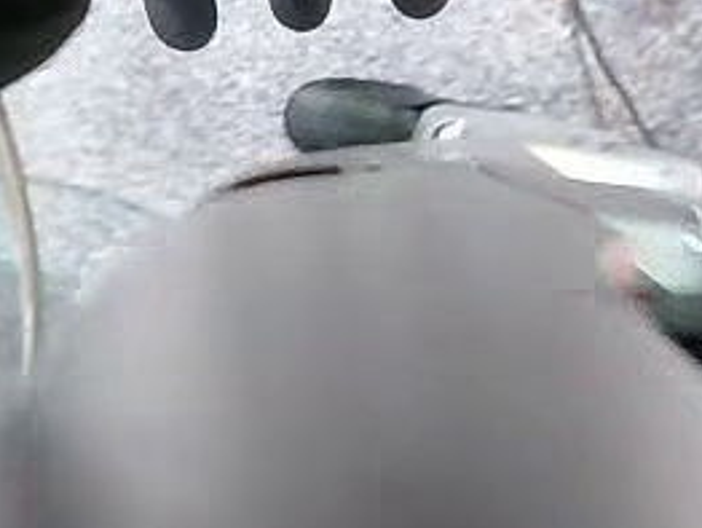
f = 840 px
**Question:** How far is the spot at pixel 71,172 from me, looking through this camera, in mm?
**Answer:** 661 mm.

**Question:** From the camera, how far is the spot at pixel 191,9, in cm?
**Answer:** 14.9 cm.

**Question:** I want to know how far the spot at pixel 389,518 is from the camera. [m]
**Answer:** 0.105 m.

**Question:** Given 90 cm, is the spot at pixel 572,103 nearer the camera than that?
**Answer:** Yes.

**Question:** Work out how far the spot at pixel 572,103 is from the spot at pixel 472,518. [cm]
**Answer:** 57.5 cm.

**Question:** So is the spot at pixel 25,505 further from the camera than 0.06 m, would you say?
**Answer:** Yes.

